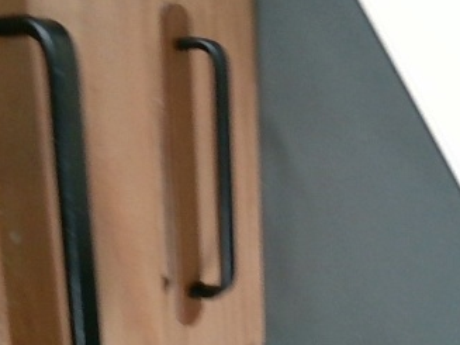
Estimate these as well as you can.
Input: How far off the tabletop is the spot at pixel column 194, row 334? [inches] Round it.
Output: roughly 5 inches
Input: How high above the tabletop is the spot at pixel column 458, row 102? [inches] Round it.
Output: roughly 0 inches
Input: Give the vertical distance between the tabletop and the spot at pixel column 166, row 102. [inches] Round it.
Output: roughly 6 inches
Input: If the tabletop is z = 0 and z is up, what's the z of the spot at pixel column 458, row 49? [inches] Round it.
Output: roughly 0 inches
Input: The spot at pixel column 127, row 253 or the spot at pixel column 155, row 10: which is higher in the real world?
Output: the spot at pixel column 127, row 253
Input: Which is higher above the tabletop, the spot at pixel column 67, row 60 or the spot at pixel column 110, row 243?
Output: the spot at pixel column 67, row 60
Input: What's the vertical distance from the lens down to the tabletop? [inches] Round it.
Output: roughly 17 inches
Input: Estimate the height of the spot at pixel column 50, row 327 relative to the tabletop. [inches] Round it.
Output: roughly 11 inches
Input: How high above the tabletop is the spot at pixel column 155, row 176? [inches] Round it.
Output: roughly 7 inches
